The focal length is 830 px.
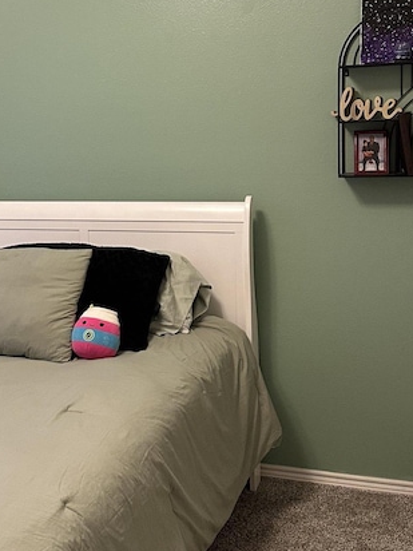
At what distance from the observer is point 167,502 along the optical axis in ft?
7.19

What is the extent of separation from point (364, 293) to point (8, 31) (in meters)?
1.79

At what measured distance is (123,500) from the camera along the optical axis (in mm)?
1950

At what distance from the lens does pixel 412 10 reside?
285cm

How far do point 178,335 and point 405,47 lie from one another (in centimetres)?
126

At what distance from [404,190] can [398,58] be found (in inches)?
18.5

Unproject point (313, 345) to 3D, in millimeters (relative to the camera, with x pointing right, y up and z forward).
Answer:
(404, -264, 3241)

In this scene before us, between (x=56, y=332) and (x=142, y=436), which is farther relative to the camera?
(x=56, y=332)

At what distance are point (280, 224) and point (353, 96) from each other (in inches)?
21.6

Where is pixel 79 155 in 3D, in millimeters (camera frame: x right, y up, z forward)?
(-524, 494, 3362)

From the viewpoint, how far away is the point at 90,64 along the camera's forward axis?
3.28 m

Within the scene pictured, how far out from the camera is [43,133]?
3390 mm

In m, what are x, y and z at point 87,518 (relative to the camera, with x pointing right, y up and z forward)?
(-0.26, -0.52, 1.80)

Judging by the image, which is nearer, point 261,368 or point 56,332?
point 56,332

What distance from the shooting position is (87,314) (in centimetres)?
277

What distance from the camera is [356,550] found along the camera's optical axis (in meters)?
2.81

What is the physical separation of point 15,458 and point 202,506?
2.15ft

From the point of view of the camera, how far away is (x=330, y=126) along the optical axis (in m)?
3.05

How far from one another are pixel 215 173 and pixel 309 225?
41cm

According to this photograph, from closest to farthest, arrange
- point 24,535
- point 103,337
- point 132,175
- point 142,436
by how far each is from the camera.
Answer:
point 24,535 < point 142,436 < point 103,337 < point 132,175

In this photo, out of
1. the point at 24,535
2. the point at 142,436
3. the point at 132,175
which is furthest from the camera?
the point at 132,175

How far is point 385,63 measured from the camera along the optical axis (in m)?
2.87

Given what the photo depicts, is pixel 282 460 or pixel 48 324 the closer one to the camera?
pixel 48 324
